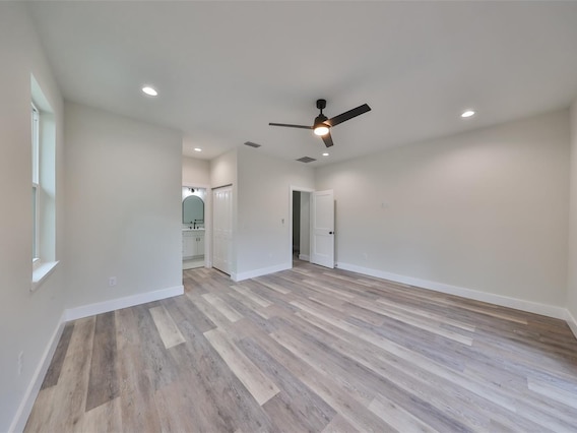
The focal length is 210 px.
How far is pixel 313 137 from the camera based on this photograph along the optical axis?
3.70m

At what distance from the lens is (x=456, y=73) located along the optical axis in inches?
78.1

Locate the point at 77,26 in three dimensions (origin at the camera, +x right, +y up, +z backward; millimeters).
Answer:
(-1604, 1457, -1742)

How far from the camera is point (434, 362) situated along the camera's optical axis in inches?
75.7

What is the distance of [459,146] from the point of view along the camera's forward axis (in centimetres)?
338

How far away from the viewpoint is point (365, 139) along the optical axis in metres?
3.79

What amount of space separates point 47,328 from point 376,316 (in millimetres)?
3508

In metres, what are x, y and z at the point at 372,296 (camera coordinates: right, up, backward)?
(1.44, -1.34, -3.49)

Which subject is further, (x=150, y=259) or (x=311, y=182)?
(x=311, y=182)

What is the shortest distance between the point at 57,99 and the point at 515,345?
5.68m

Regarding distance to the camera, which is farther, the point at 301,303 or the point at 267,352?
the point at 301,303

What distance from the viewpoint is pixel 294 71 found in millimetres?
2072

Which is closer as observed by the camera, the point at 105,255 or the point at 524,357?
the point at 524,357

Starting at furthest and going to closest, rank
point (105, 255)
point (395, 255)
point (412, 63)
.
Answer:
point (395, 255)
point (105, 255)
point (412, 63)

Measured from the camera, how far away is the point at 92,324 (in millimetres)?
2793

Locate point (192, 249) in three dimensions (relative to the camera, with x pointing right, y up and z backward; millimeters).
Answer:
(-2731, -959, -6366)

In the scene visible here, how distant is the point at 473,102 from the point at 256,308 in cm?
393

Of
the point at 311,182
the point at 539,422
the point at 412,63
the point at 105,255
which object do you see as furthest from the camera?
the point at 311,182

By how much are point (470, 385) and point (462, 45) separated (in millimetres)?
2798

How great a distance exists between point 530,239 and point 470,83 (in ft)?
7.81

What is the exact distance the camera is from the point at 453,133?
3404 millimetres

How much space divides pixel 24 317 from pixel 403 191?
198 inches

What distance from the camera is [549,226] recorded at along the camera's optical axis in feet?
8.71
